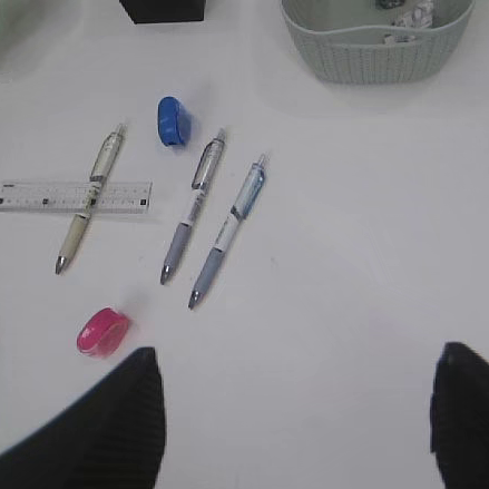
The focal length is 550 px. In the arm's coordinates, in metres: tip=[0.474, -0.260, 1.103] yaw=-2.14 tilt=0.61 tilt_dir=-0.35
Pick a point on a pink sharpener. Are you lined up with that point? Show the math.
Pink sharpener: at (104, 332)
Spot straight below the gripper: (348, 343)
Offset right in the image ~ -0.195 m
Offset up in the image ~ 0.012 m
Image right, in the arm's axes = (cos(yaw), sin(yaw)) = (cos(-2.14), sin(-2.14)) = (-0.539, -0.842)
Image up, in the arm's axes = (-sin(yaw), cos(yaw)) = (0.842, -0.539)
Move = offset right * image right + offset up * image up = -0.195 * (-0.539, -0.842) + 0.012 * (0.842, -0.539) = (0.115, 0.158) m
Target = tip + move = (0.474, -0.260) + (0.115, 0.158) = (0.589, -0.102) m
Distance to move = sqrt(0.115**2 + 0.158**2) = 0.195 m
Lined up (within 0.02 m)? 0.195 >= 0.02, so no
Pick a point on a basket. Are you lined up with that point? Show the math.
Basket: at (375, 46)
Spot straight below the gripper: (348, 343)
Offset right in the image ~ 0.029 m
Offset up in the image ~ 0.224 m
Image right, in the arm's axes = (cos(yaw), sin(yaw)) = (cos(-2.14), sin(-2.14)) = (-0.539, -0.842)
Image up, in the arm's axes = (-sin(yaw), cos(yaw)) = (0.842, -0.539)
Move = offset right * image right + offset up * image up = 0.029 * (-0.539, -0.842) + 0.224 * (0.842, -0.539) = (0.173, -0.145) m
Target = tip + move = (0.474, -0.260) + (0.173, -0.145) = (0.647, -0.405) m
Distance to move = sqrt(0.173**2 + (-0.145)**2) = 0.226 m
Lined up (within 0.02 m)? 0.226 >= 0.02, so no
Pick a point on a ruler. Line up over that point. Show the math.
Ruler: at (72, 197)
Spot straight below the gripper: (348, 343)
Offset right in the image ~ -0.249 m
Offset up in the image ~ 0.134 m
Image right, in the arm's axes = (cos(yaw), sin(yaw)) = (cos(-2.14), sin(-2.14)) = (-0.539, -0.842)
Image up, in the arm's axes = (-sin(yaw), cos(yaw)) = (0.842, -0.539)
Move = offset right * image right + offset up * image up = -0.249 * (-0.539, -0.842) + 0.134 * (0.842, -0.539) = (0.247, 0.137) m
Target = tip + move = (0.474, -0.260) + (0.247, 0.137) = (0.721, -0.123) m
Distance to move = sqrt(0.247**2 + 0.137**2) = 0.282 m
Lined up before the move (within 0.02 m)? 0.282 >= 0.02, so no
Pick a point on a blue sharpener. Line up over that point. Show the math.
Blue sharpener: at (173, 121)
Spot straight below the gripper: (348, 343)
Offset right in the image ~ -0.147 m
Offset up in the image ~ 0.192 m
Image right, in the arm's axes = (cos(yaw), sin(yaw)) = (cos(-2.14), sin(-2.14)) = (-0.539, -0.842)
Image up, in the arm's axes = (-sin(yaw), cos(yaw)) = (0.842, -0.539)
Move = offset right * image right + offset up * image up = -0.147 * (-0.539, -0.842) + 0.192 * (0.842, -0.539) = (0.241, 0.020) m
Target = tip + move = (0.474, -0.260) + (0.241, 0.020) = (0.715, -0.240) m
Distance to move = sqrt(0.241**2 + 0.020**2) = 0.242 m
Lined up before the move (within 0.02 m)? 0.242 >= 0.02, so no
